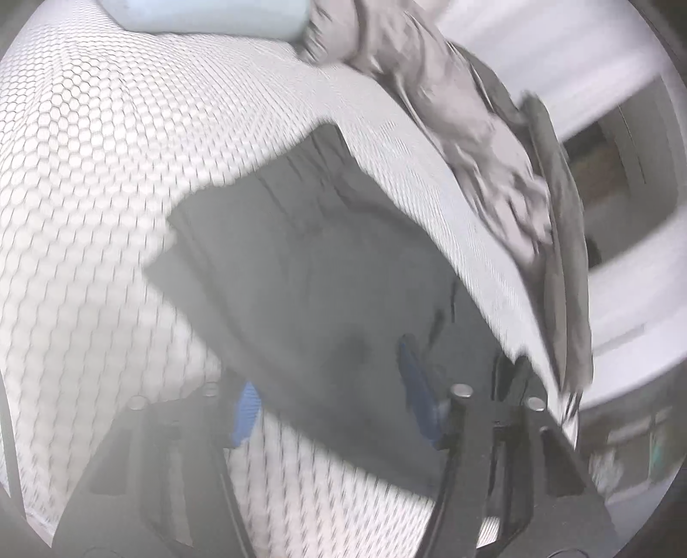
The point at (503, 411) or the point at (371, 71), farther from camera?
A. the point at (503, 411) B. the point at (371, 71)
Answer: B.
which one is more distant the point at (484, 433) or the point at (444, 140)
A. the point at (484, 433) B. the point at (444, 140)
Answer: B.
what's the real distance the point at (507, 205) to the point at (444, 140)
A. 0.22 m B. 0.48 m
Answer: A.
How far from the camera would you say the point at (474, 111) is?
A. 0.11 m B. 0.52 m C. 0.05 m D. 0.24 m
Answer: B.
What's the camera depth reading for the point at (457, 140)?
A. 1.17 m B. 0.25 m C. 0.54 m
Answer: C.
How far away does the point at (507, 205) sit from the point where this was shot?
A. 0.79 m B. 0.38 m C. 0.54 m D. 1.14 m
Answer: C.
